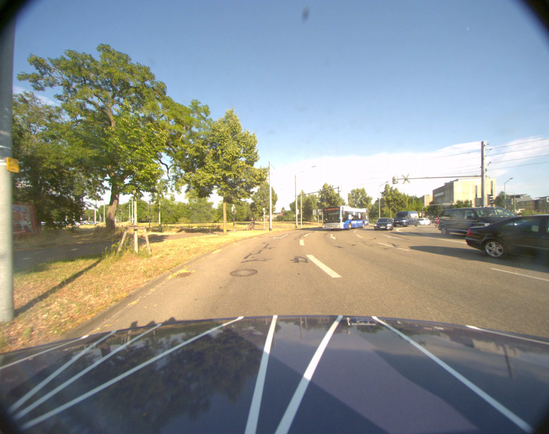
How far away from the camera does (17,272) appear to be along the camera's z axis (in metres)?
5.78

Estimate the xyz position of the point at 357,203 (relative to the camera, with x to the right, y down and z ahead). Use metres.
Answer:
(19.52, -3.58, 45.75)

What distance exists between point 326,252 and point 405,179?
65.4 ft

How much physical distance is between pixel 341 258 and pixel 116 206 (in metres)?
19.7

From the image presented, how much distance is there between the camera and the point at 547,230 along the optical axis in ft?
19.1

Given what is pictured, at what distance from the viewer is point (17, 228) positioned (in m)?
10.4

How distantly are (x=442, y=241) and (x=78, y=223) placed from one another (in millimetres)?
32559

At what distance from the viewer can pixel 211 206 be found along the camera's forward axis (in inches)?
2473

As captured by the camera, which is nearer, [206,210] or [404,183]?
[404,183]

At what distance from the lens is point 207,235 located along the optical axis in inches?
760

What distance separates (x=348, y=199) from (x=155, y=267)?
160ft

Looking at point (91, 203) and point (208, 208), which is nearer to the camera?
point (91, 203)

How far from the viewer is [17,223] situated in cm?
1045

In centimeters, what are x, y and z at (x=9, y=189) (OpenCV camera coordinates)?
(-2252, -251, 1633)

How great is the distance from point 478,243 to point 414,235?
437 inches

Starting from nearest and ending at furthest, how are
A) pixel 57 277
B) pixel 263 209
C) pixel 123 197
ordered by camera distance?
pixel 57 277, pixel 123 197, pixel 263 209

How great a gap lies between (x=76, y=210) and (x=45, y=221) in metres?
2.35

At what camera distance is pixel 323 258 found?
314 inches

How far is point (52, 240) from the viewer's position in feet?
44.0

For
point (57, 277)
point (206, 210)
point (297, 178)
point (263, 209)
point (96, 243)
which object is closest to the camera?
point (57, 277)

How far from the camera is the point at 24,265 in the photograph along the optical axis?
693 cm

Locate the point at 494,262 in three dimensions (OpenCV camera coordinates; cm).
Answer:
(761, 149, 670)
